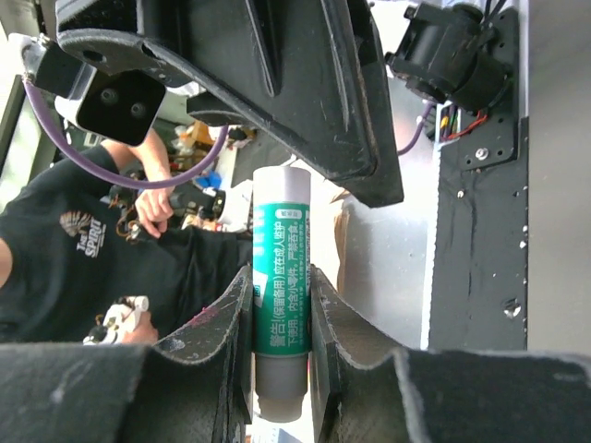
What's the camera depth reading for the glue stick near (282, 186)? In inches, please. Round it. 5 in
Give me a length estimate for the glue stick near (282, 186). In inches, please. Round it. 3 in
